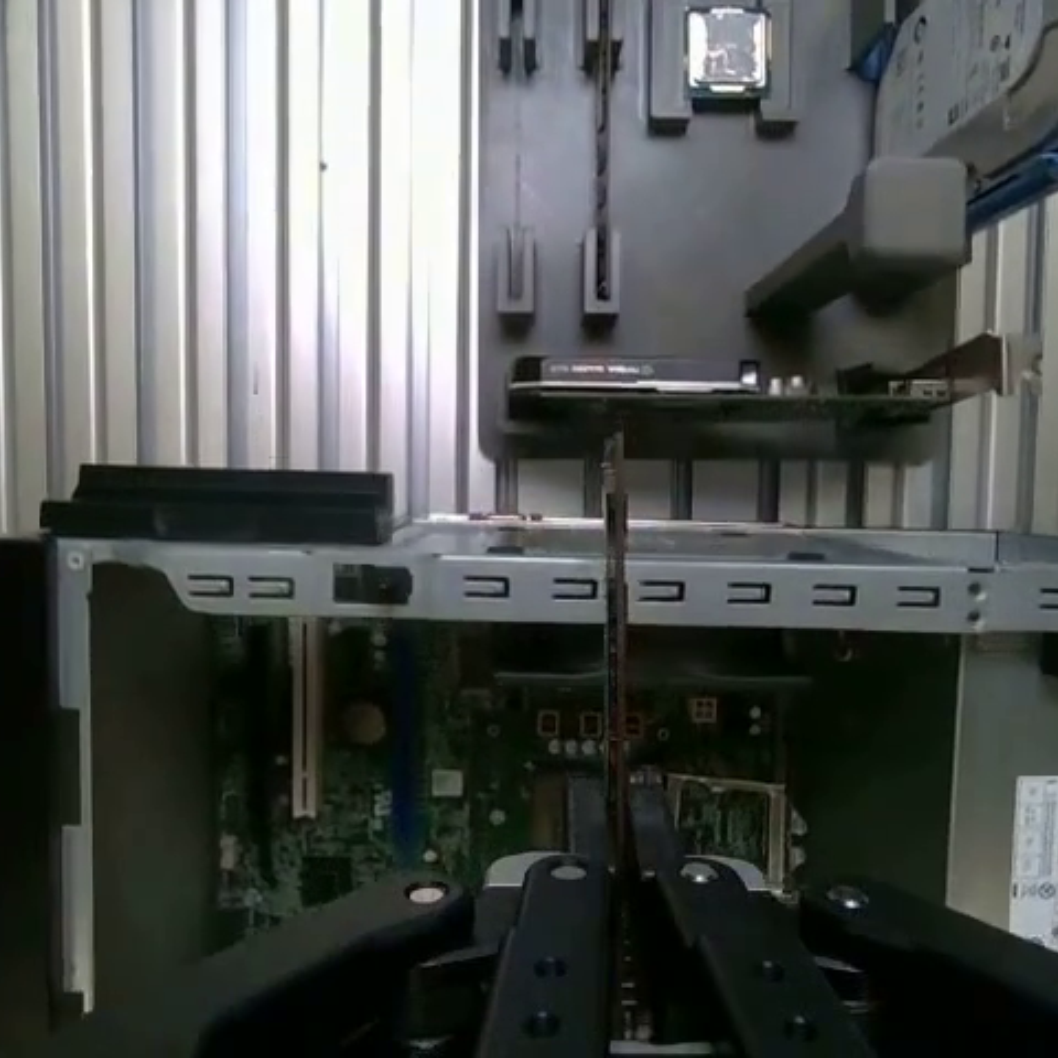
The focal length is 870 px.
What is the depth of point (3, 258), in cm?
37.2
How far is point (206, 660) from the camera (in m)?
0.370
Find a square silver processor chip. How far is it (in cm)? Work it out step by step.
Pixel: (730, 38)
Edge pixels: (688, 50), (768, 50)
Size in the image = 768 − 688 = 80 px
Physical size ≈ 3.3 cm
Depth = focal length × physical size / size in the image = 870 × 3.3 / 80 = 35.9 cm
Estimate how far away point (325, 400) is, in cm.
38.1
